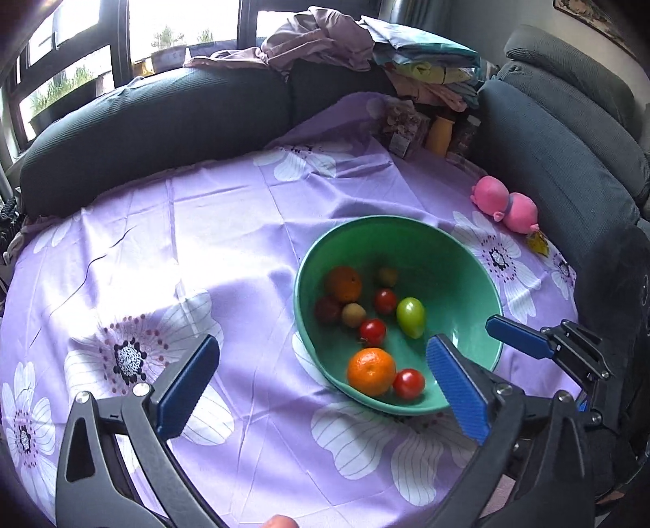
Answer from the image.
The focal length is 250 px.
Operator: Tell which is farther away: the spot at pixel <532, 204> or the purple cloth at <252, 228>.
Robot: Given the spot at pixel <532, 204> and the purple cloth at <252, 228>, the farther one from the lens is the spot at pixel <532, 204>.
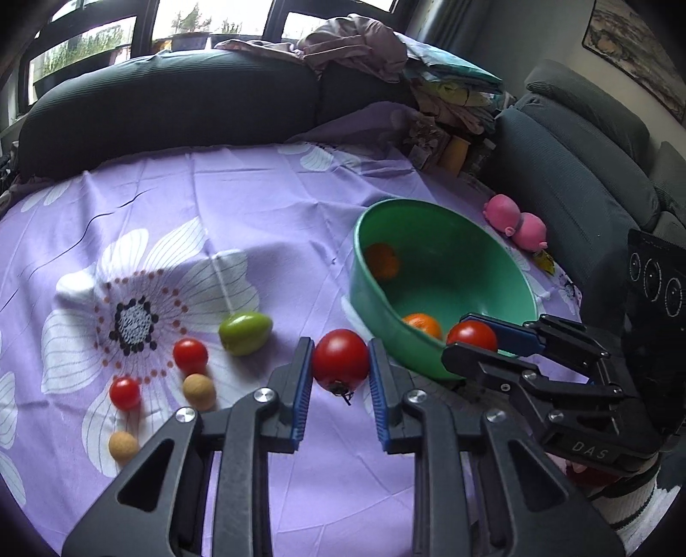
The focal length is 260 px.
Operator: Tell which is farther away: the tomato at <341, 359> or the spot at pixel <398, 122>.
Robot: Given the tomato at <341, 359> and the spot at pixel <398, 122>, the farther one from the lens is the spot at pixel <398, 122>.
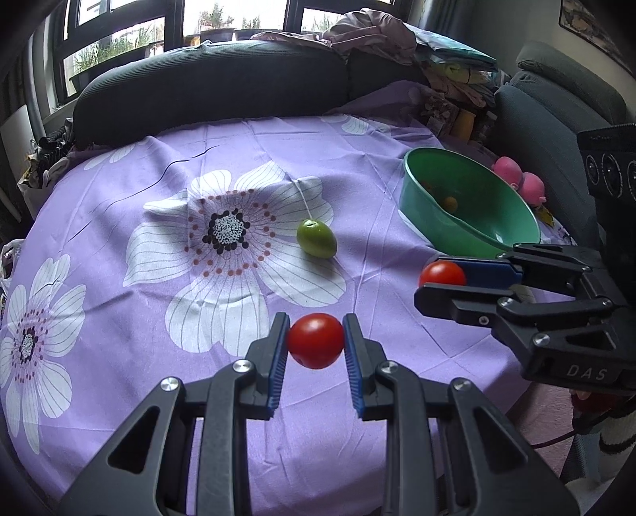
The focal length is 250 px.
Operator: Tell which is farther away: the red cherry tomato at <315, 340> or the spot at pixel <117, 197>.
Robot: Given the red cherry tomato at <315, 340> and the spot at pixel <117, 197>, the farther one from the lens is the spot at pixel <117, 197>.
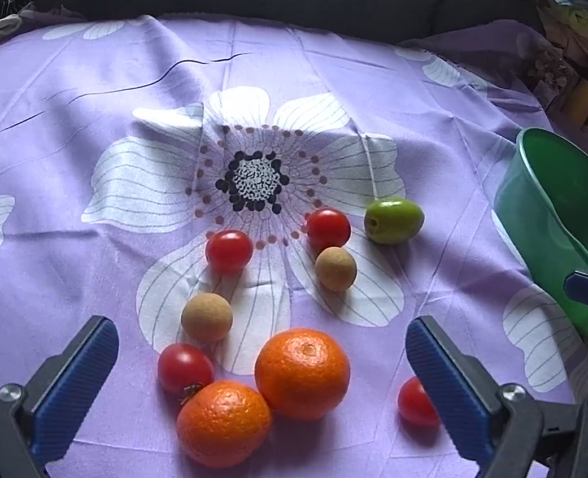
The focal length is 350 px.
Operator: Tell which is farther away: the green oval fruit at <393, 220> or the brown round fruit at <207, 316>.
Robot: Given the green oval fruit at <393, 220> and the brown round fruit at <207, 316>, the farther one from the lens is the green oval fruit.
